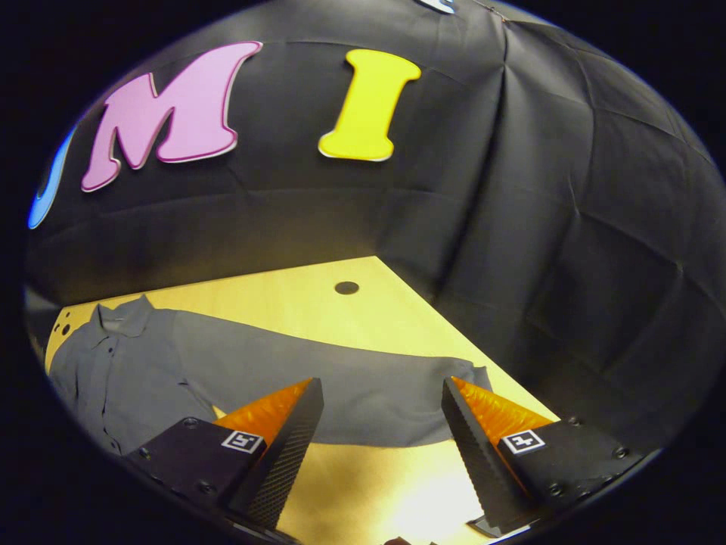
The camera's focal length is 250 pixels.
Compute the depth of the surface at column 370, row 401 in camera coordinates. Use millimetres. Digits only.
268
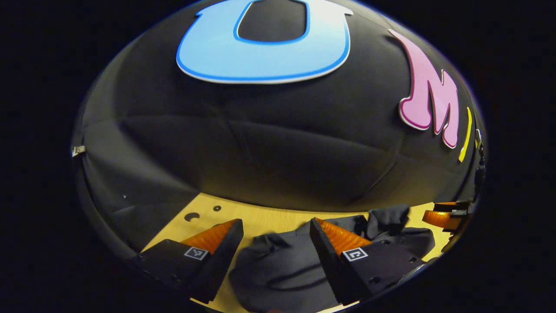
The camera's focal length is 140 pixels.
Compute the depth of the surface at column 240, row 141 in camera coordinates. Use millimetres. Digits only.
231
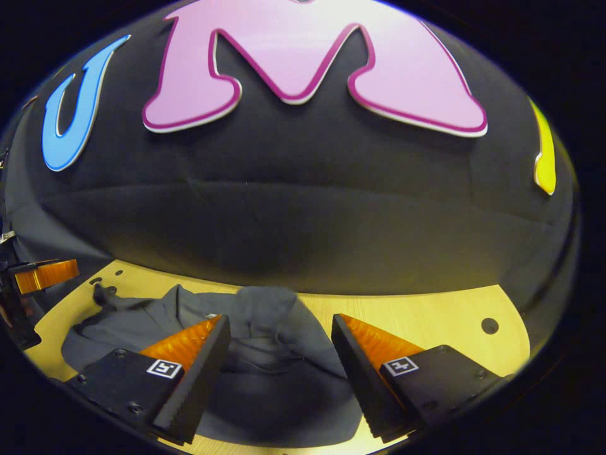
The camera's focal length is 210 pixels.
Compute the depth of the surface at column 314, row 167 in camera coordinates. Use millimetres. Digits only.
191
